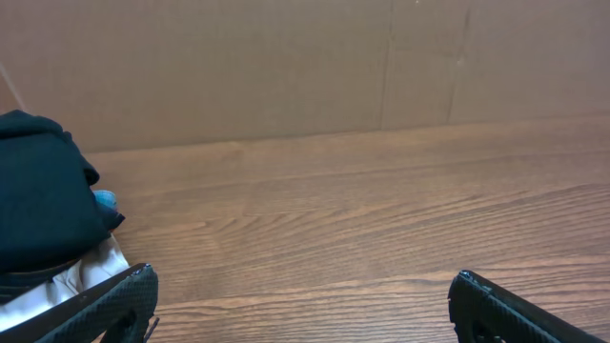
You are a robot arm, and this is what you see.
The lateral offset of the cloth seen at 102,263 from the gripper fingertips is 192 millimeters left.
Measured from the camera, the cloth seen at 102,263 is 289 millimeters away.
From the hand's current position, the black garment seen at 51,227 is to the left.
